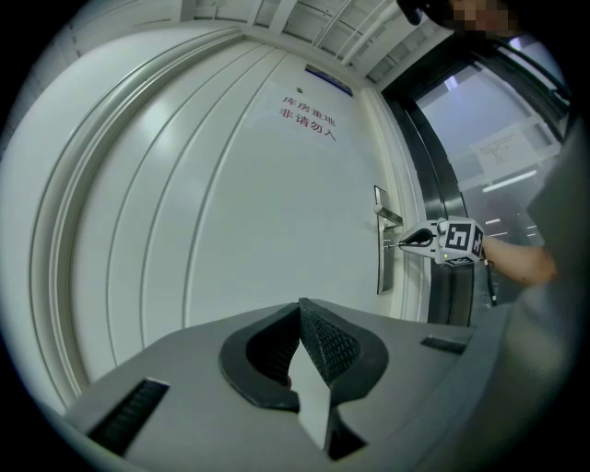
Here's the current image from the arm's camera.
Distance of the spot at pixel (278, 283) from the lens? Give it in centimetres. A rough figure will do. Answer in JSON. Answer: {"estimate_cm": 23}
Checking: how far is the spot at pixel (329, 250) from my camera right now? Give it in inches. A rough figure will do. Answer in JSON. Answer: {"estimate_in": 11}
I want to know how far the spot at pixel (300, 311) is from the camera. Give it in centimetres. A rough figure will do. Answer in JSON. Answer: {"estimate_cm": 10}
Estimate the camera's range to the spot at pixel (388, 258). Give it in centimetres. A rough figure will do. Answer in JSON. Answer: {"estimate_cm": 37}
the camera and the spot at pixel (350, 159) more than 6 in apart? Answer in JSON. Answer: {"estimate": true}
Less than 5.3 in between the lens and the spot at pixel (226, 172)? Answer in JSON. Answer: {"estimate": false}
